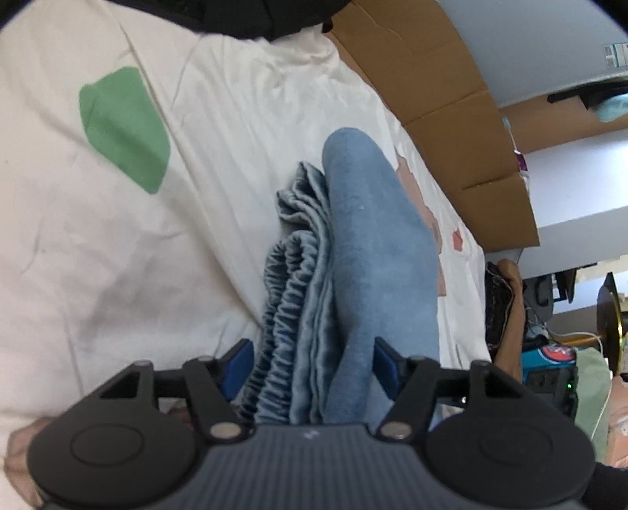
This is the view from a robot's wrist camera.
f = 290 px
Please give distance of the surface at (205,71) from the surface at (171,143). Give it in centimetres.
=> 7.9 centimeters
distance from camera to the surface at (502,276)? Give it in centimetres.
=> Close to 66.2 centimeters.
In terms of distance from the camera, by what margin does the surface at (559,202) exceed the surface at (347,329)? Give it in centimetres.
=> The surface at (559,202) sits 43.4 centimeters further back.
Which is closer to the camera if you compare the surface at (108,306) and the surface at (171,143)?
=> The closer one is the surface at (108,306).
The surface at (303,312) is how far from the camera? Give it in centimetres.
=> Maybe 15.2 centimeters.
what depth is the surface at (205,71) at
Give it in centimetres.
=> It's roughly 16.0 centimeters from the lens.
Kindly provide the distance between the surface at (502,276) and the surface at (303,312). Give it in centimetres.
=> Looks like 72.1 centimeters.
